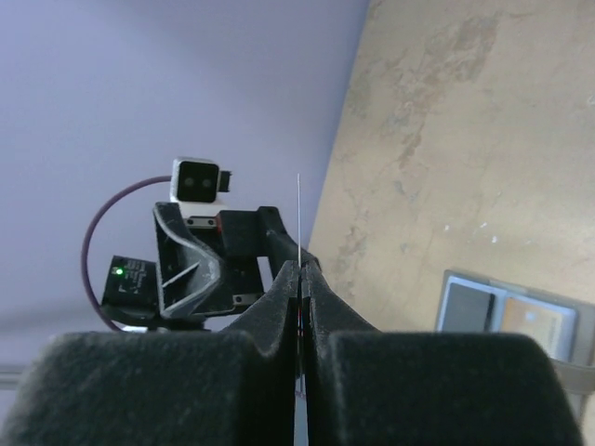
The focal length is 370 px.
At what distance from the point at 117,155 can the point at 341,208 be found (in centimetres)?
45.1

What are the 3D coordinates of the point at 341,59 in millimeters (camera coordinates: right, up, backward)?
(83, 371, -797)

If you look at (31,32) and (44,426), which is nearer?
(44,426)

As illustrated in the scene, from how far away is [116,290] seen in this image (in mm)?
348

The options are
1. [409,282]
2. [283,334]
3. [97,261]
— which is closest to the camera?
[283,334]

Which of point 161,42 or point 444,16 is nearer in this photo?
point 444,16

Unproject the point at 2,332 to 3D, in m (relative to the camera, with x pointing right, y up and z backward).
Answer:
(-0.604, -0.209, -0.723)

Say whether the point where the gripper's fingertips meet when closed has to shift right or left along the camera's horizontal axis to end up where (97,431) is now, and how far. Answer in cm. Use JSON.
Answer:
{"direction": "left", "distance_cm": 1.6}

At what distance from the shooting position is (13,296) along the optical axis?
28.11 inches

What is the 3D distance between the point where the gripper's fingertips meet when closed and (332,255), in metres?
0.578

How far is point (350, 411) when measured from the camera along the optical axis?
30 millimetres

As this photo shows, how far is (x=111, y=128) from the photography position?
0.694 metres

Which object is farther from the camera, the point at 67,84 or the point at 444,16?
the point at 67,84

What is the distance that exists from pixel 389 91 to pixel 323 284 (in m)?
0.579

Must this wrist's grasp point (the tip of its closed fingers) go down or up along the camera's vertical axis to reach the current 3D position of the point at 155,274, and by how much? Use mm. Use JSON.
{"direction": "down", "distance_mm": 31}

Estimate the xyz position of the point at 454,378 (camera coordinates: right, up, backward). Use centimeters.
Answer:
(1.3, -1.3, -3.2)

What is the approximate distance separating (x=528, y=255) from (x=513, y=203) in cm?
5.5

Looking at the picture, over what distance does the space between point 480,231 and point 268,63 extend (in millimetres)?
566

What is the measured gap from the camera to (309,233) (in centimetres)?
86.4

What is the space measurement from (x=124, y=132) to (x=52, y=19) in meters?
0.211

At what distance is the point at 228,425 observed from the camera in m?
0.030

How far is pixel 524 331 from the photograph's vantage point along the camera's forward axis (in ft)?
1.032

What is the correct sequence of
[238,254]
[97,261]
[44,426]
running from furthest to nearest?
1. [97,261]
2. [238,254]
3. [44,426]

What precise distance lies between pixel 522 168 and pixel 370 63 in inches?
17.27

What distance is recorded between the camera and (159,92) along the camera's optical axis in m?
0.706

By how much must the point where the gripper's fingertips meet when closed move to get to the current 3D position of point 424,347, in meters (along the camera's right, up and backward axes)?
(0.012, 0.005, 0.116)

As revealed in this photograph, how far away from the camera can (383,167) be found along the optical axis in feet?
1.957
